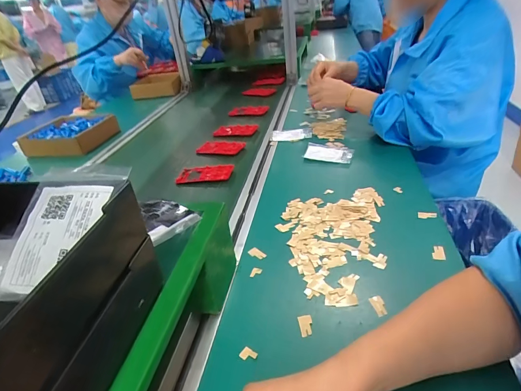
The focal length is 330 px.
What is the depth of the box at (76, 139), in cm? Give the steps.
Edges: (18, 137), (116, 134)
Physical span: about 30.5 cm
Apparent span = sqrt((116 - 18)^2 + (137 - 134)^2) = 98 px
Distance = focal length * physical span / apparent span = 330 * 30.5 / 98 = 102.7 cm
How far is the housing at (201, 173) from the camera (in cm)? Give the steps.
Edges: (177, 176), (232, 172)
Physical span: about 12.4 cm
Apparent span = sqrt((232 - 177)^2 + (176 - 172)^2) = 55 px
Distance = focal length * physical span / apparent span = 330 * 12.4 / 55 = 74.4 cm
